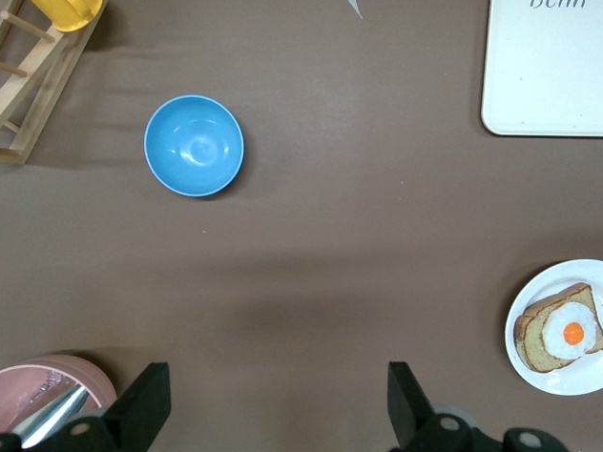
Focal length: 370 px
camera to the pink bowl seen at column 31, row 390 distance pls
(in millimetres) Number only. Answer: 554
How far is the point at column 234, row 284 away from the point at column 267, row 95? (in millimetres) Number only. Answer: 287
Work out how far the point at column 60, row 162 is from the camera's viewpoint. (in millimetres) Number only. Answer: 547
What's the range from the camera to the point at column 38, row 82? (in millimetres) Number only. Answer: 523
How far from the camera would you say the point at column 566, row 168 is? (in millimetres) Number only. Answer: 555
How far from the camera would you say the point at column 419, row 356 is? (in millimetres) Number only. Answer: 589
